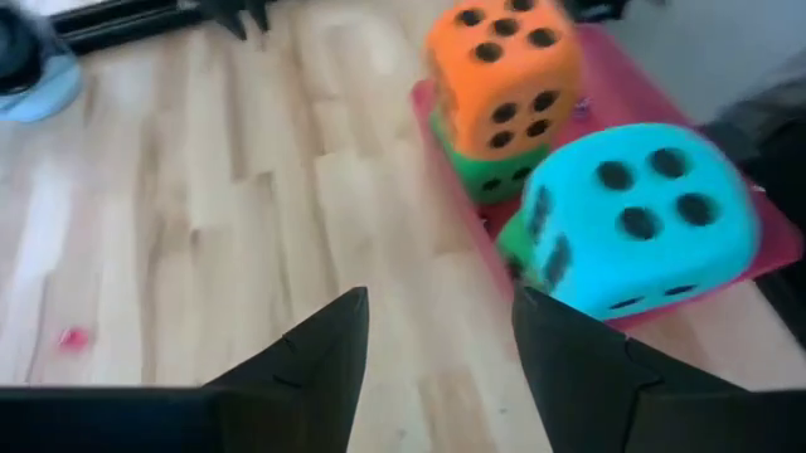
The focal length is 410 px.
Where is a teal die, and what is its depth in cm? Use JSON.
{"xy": [639, 212], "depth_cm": 17.9}
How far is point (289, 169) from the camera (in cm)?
41.5
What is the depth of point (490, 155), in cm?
28.1
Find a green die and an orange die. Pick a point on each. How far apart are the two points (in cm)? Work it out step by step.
Green die: at (494, 178), depth ~ 32.8 cm
Orange die: at (505, 54), depth ~ 23.0 cm
Offset across the image ~ 5.9 cm
Depth offset = 32.8 - 23.0 = 9.8 cm
Total distance = sqrt(offset across the image**2 + depth offset**2) = sqrt(5.9**2 + 9.8**2) = 11.4 cm
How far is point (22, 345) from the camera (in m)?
0.361
